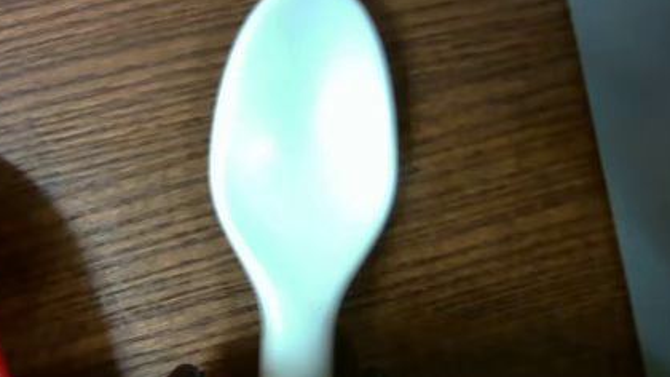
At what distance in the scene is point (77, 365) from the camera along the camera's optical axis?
9.4cm

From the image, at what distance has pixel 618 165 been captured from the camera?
10.8 cm

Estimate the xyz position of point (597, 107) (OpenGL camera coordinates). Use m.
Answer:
(0.051, 0.016, -0.108)

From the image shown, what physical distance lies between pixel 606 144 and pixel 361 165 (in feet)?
0.17

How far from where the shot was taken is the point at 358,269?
4.00 inches

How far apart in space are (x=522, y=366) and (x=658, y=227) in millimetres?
38

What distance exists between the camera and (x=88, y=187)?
0.317 ft

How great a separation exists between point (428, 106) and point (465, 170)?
0.57 inches

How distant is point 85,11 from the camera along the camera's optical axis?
0.10 m

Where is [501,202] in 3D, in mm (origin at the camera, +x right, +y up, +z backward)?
(32, -3, -105)

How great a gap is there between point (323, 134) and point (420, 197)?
0.02 m

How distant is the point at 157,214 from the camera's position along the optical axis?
0.10 metres

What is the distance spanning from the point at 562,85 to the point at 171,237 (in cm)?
8.3

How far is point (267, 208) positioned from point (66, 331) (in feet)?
0.15

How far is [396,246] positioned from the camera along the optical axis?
0.10 metres

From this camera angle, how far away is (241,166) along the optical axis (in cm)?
9.2

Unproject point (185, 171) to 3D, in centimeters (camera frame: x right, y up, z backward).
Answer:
(-2.9, 0.3, -9.9)

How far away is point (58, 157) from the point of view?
96 mm
